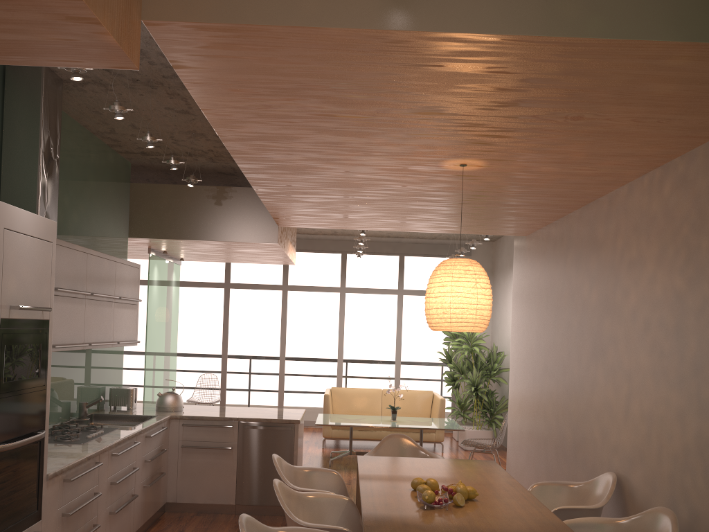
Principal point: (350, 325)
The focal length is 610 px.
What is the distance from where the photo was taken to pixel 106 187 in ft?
18.9

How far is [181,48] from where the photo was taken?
7.61ft

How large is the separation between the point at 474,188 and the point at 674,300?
5.13ft

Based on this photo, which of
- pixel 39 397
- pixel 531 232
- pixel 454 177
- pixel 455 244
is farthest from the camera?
pixel 455 244

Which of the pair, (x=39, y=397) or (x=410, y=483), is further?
(x=410, y=483)

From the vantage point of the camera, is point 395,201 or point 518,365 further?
point 518,365

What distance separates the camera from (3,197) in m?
3.95

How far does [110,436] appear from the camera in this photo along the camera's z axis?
4.51 meters

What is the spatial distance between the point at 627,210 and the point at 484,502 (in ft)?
7.11

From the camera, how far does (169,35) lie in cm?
222

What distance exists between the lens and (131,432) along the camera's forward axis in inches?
184

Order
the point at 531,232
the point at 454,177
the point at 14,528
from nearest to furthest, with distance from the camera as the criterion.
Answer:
1. the point at 14,528
2. the point at 454,177
3. the point at 531,232

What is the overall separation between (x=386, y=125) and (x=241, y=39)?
3.43ft

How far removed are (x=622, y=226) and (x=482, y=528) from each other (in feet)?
7.71

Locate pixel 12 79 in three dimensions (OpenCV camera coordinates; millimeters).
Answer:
(-2183, -1593, 3958)

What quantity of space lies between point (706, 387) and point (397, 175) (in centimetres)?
223

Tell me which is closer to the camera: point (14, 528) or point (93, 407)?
point (14, 528)

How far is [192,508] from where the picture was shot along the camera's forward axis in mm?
5656

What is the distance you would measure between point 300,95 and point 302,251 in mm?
8056

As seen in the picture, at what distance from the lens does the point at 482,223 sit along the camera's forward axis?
5.74 meters

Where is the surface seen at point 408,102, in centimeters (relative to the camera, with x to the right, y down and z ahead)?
(26, -101, 278)

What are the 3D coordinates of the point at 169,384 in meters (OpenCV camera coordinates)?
(-2.42, 0.79, 8.18)

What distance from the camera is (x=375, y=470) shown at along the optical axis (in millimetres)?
4113
